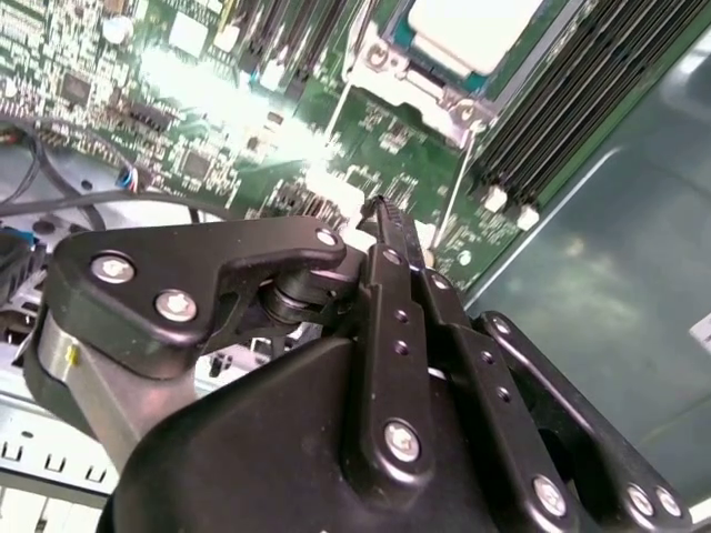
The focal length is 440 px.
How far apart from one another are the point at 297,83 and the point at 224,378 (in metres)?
0.124

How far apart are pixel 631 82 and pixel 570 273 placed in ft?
0.297

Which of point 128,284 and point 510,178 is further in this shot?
point 510,178

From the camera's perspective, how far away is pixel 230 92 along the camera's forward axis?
0.197 meters

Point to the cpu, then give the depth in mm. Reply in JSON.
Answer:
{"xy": [472, 24], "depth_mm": 175}

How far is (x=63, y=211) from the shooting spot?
0.243m

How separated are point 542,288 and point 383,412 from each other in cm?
17.9

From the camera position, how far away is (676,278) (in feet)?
0.707

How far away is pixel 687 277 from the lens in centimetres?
21.3

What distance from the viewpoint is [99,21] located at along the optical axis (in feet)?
0.590

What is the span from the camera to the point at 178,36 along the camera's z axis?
0.183 metres

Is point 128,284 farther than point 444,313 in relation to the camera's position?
No

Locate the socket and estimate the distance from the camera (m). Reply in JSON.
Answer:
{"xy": [382, 67], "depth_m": 0.187}

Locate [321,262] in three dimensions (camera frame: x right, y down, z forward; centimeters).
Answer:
(-0.8, 0.0, 11.1)

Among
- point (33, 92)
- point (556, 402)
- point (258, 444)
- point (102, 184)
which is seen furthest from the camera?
point (102, 184)

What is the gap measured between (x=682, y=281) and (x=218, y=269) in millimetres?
230

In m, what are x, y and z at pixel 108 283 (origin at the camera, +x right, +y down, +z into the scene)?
(-0.039, 0.003, 0.070)

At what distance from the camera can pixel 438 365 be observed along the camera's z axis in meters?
0.104

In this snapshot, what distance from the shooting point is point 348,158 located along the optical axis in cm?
21.5
